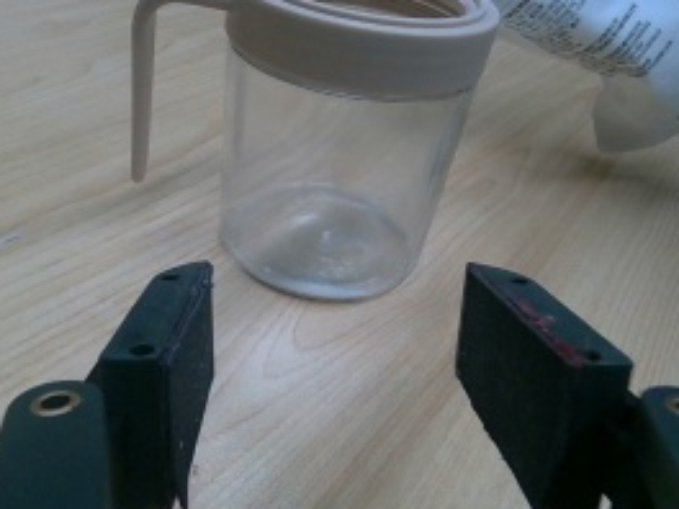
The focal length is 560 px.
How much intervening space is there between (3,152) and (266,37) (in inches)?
6.12

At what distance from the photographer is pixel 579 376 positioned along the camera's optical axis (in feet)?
0.236

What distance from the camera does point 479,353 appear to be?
0.316ft

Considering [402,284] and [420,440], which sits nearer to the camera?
[420,440]

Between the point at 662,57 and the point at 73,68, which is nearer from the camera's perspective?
the point at 662,57

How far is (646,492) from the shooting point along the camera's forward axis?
6.5cm

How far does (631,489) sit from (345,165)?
0.378 feet

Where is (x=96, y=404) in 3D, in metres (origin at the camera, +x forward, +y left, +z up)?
(0.063, 0.029, -0.018)

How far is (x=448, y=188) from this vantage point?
0.893 ft

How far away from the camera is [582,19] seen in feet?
0.833

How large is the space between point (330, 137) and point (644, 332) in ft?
0.458

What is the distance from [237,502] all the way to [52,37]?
0.327 metres

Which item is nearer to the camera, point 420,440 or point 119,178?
point 420,440

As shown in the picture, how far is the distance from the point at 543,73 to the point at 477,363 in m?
0.390

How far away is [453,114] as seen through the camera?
0.549ft

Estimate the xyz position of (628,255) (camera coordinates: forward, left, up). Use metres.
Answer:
(0.253, -0.123, -0.001)

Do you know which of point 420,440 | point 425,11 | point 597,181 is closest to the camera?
point 420,440

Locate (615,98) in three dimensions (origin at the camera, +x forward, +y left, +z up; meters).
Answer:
(0.284, -0.132, 0.074)

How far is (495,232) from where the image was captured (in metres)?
0.250

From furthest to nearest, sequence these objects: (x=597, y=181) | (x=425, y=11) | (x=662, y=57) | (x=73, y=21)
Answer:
(x=73, y=21) → (x=597, y=181) → (x=662, y=57) → (x=425, y=11)

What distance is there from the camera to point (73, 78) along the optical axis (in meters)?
0.300

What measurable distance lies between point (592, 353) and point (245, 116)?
0.124 m

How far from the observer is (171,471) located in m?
0.072
